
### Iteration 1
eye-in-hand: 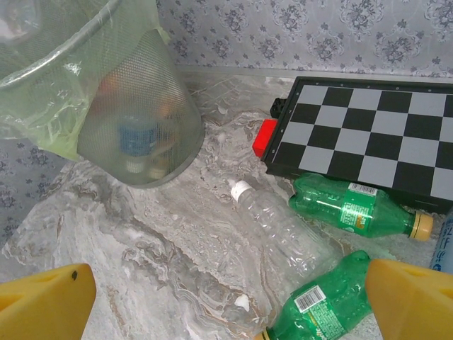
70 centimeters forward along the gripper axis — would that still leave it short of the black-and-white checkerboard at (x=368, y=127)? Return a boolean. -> False
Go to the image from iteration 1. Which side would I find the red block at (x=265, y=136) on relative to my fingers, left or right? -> Right.

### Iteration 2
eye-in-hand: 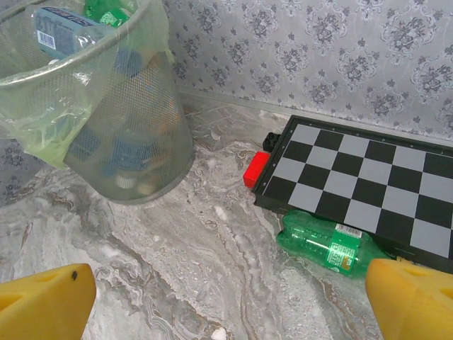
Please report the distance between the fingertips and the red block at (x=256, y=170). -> ~37.3 centimeters.
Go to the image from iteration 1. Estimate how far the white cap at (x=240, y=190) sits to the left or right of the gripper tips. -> 2.0 centimeters right.

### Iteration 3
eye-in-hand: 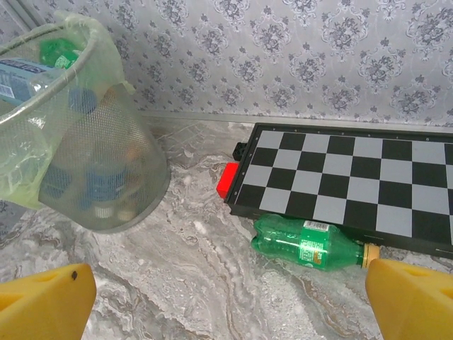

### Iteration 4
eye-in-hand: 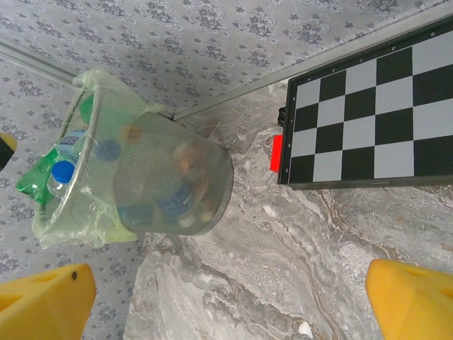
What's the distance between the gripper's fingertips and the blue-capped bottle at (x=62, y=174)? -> ~40.7 centimeters.
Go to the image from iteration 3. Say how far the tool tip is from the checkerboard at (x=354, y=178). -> ~36.3 centimeters.
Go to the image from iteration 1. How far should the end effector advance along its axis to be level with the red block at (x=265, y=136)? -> ~36.6 centimeters.
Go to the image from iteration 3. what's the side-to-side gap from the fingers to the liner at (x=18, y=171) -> 25.0 centimeters left.
